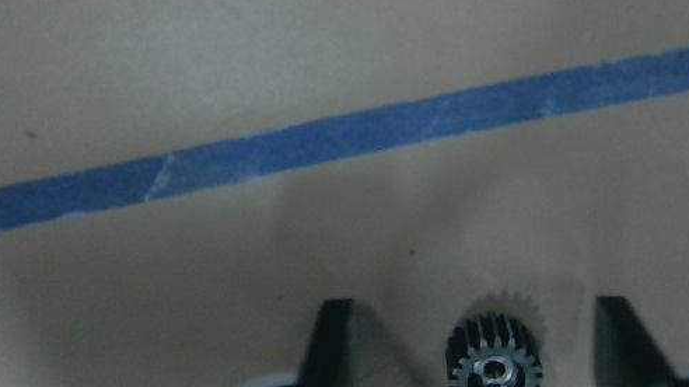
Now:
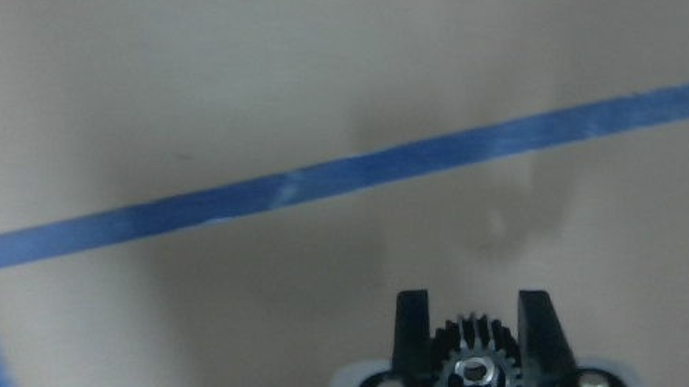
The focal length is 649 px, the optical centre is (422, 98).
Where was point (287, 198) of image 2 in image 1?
[163, 188]
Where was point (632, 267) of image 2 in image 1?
[596, 277]
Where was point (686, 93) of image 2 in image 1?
[668, 63]
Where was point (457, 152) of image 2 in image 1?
[379, 132]
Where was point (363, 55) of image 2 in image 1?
[256, 6]
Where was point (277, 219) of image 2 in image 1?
[152, 214]
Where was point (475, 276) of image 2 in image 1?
[403, 287]
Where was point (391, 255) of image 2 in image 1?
[297, 261]
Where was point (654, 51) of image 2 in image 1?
[629, 8]
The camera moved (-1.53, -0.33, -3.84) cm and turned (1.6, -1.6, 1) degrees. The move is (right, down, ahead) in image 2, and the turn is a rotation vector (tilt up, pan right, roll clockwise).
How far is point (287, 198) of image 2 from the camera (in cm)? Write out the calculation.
Match in image 1: (163, 188)
Lens distortion: small
Without the rotation = (163, 188) rotated by (-1.6, 1.6, -1) degrees = (184, 210)
Parallax in x = 184 - 287 = -103 px
Pixels from centre = 184 - 422 = -238 px
Depth = (focal length × move right - pixels from centre × move ahead) / parallax = (649 × (-1.53) - (-238) × (-3.84)) / (-103) = (-992.97 - 913.92) / (-103) = -1906.89 / (-103) = 18.5 cm
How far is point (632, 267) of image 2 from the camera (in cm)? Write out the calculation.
Match in image 1: (596, 277)
Lens distortion: small
Without the rotation = (596, 277) rotated by (-1.6, 1.6, -1) degrees = (620, 295)
Parallax in y = 295 - 267 = 28 px
Pixels from centre = 295 - 98 = 197 px
Depth = (focal length × move down - pixels from centre × move ahead) / parallax = (649 × (-0.33) - 197 × (-3.84)) / 28 = (-214.17 - (-756.48)) / 28 = 542.31 / 28 = 19.4 cm
